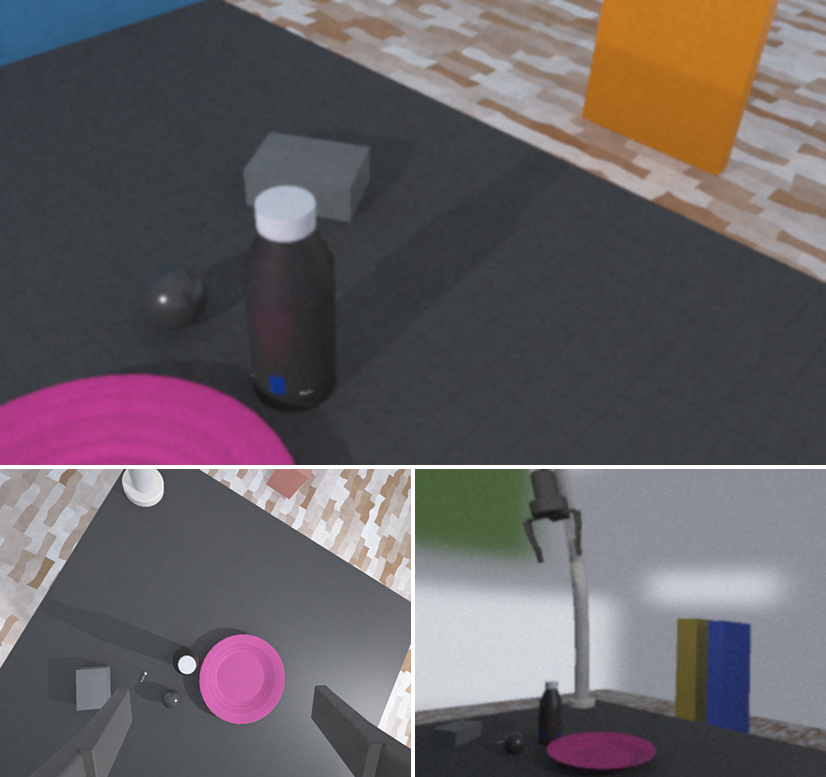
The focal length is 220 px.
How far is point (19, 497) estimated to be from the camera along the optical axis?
4.046 feet

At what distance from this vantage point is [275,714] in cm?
53.3

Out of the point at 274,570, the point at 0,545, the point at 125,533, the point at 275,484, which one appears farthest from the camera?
the point at 275,484

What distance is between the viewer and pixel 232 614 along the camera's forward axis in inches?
20.75

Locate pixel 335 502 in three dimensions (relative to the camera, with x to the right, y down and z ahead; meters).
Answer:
(0.930, -0.861, 1.555)

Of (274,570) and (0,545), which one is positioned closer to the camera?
(274,570)

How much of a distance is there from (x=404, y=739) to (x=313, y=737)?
163.1 centimetres

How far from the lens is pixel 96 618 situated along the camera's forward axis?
0.478 meters

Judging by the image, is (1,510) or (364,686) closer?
(364,686)

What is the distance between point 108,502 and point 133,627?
0.945 ft

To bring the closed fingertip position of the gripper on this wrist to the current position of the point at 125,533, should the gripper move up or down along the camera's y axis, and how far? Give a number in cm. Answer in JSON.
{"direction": "up", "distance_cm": 24.4}

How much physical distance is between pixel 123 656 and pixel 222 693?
0.798ft

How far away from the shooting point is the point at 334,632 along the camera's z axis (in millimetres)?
568

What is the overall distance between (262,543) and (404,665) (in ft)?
5.733

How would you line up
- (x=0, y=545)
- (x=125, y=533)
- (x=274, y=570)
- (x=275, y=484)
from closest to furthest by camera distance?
1. (x=125, y=533)
2. (x=274, y=570)
3. (x=0, y=545)
4. (x=275, y=484)

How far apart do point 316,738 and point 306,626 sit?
11.10 inches

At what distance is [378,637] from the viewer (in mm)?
588

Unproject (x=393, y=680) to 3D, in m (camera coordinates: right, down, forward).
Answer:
(0.511, 0.156, 0.590)

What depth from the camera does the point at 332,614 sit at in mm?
570

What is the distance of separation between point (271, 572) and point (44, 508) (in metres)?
1.403

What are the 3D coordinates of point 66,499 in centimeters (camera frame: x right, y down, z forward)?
(-81.3, -72.3, 127.2)

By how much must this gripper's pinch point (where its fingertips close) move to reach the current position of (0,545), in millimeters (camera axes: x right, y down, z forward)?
(-1148, -469, 1101)

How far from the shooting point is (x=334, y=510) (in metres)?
1.552

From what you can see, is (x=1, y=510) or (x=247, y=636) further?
(x=1, y=510)

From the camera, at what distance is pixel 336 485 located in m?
1.562

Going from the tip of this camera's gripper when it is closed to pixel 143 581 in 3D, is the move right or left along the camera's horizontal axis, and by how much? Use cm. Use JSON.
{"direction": "left", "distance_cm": 15.0}

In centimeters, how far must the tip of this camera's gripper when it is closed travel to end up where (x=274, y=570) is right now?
50.3
